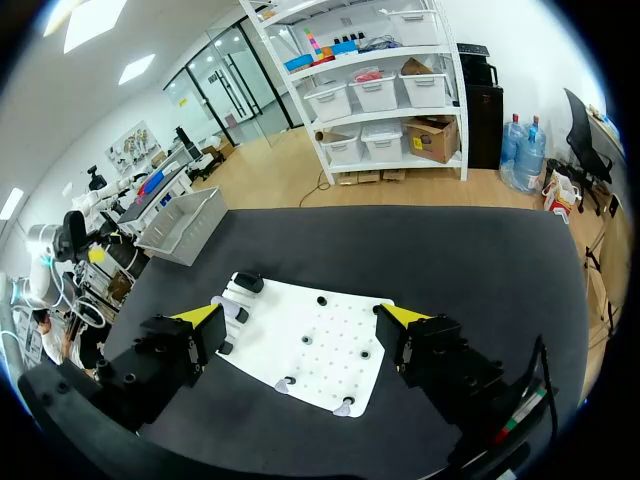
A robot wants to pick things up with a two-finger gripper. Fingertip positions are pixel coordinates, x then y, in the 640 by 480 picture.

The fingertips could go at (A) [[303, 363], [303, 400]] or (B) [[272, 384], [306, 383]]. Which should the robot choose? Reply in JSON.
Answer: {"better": "B", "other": "slips"}

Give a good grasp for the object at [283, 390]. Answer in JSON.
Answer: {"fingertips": [[270, 379], [309, 394]]}

